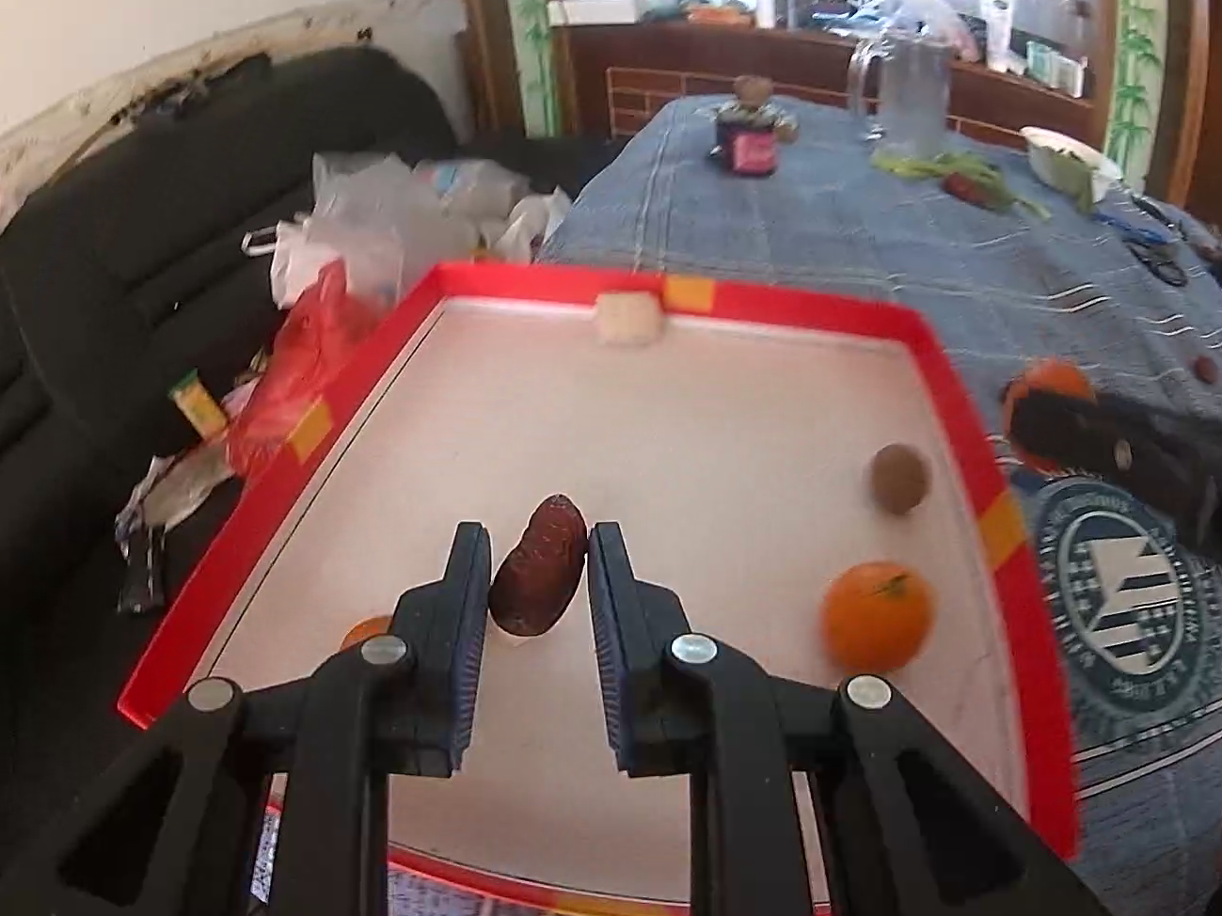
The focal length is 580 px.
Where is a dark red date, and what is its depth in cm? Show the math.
Pixel: (538, 581)
Edge pixels: (506, 632), (580, 510)
Size in pixels = sqrt((580 - 506)^2 + (632 - 510)^2) = 143 px
True size: about 3.0 cm
Distance from the camera = focal length * true size / size in pixels = 580 * 3.0 / 143 = 12.2 cm
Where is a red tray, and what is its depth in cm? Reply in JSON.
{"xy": [959, 411], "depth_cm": 19.7}
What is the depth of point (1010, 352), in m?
0.251
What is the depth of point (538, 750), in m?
0.131
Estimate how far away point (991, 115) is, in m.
0.735
